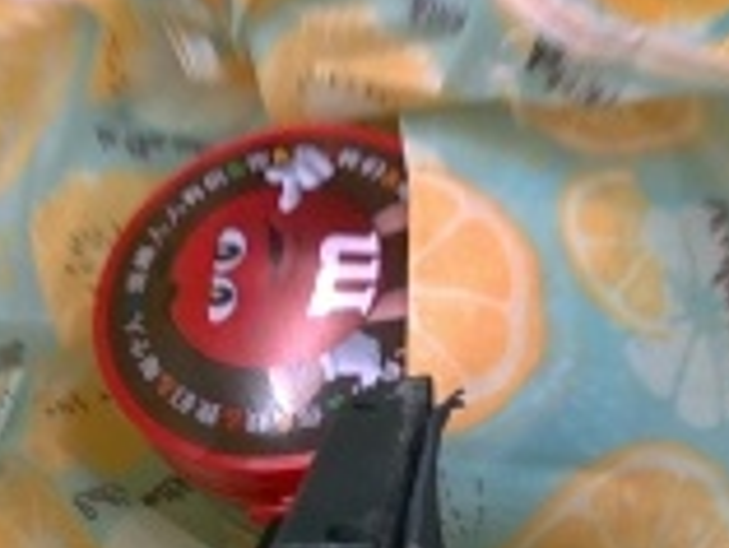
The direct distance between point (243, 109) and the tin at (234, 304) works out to 0.067 metres.
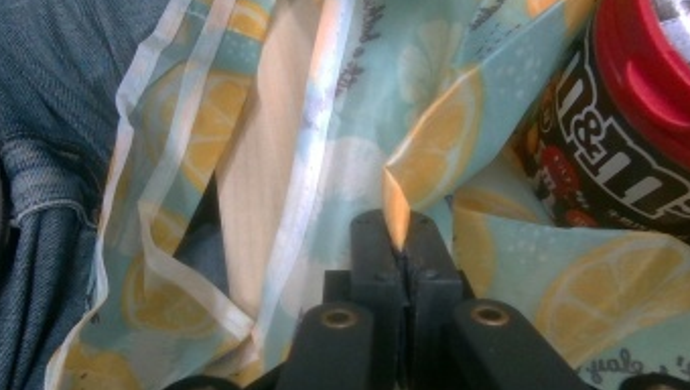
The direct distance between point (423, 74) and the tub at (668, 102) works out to 0.050 metres.
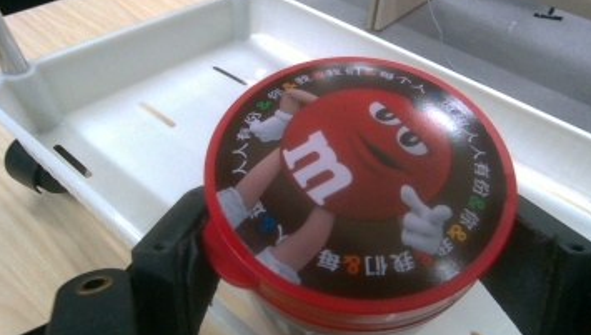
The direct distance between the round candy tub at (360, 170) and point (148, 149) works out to 0.175 metres.
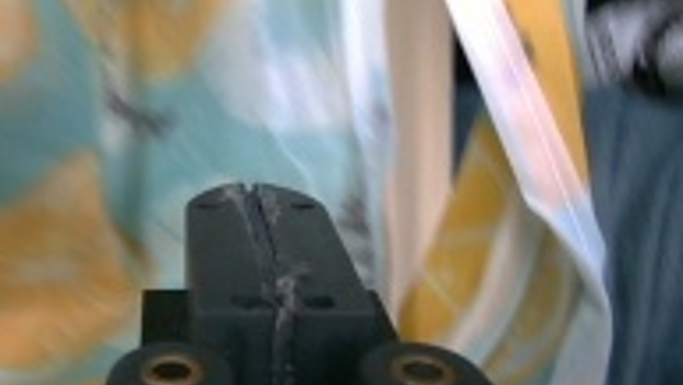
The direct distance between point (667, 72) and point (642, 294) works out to 0.108 metres.
